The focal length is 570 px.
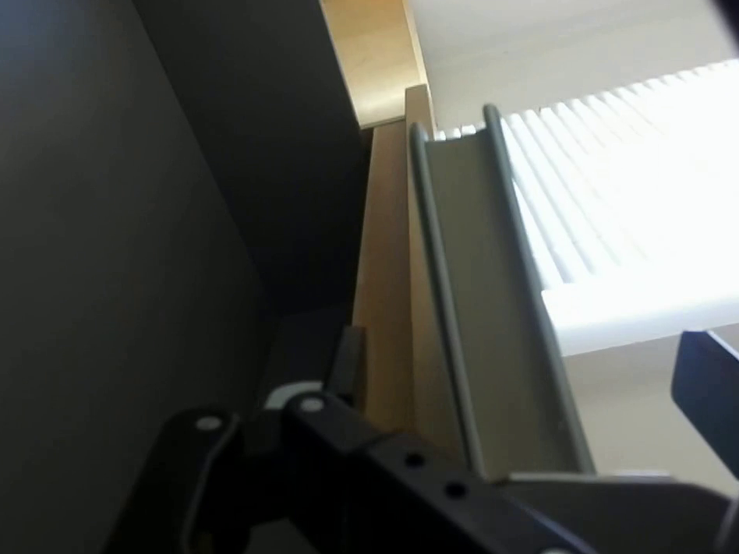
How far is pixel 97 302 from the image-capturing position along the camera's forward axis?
15.30 inches

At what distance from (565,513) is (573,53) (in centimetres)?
228.0

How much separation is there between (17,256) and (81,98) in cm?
14.2

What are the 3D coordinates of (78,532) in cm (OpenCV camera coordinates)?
(-16.2, 14.3, 33.2)

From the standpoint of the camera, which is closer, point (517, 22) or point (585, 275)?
point (585, 275)

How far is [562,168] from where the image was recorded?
128.4cm

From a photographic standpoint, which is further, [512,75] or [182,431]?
[512,75]

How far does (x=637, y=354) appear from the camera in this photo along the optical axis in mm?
850

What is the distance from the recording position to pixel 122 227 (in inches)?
17.03

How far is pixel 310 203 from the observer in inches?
23.88

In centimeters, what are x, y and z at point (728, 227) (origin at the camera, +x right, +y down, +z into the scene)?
(62.8, -8.8, 95.9)

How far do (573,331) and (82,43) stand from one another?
73.3 cm

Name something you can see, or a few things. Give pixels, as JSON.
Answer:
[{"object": "book", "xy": [490, 325]}]

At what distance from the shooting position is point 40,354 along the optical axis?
0.33 metres

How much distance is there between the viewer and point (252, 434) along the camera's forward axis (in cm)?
11.3

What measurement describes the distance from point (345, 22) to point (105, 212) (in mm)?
1492

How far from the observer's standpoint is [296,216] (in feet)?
2.02
